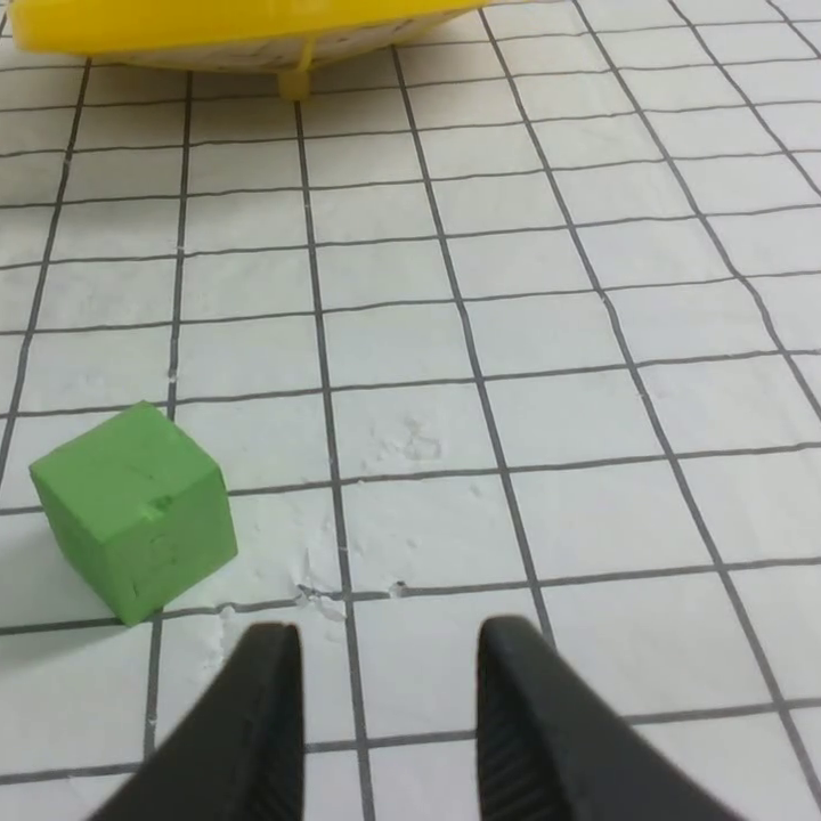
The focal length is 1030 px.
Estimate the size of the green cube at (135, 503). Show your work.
True span ~ 4.3 cm
Endpoints: (85, 432), (193, 584)
Apparent span = sqrt((193 - 85)**2 + (584 - 432)**2) = 186 px
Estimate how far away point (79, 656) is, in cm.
23.5
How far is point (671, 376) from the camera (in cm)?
29.5
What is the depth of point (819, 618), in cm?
23.5
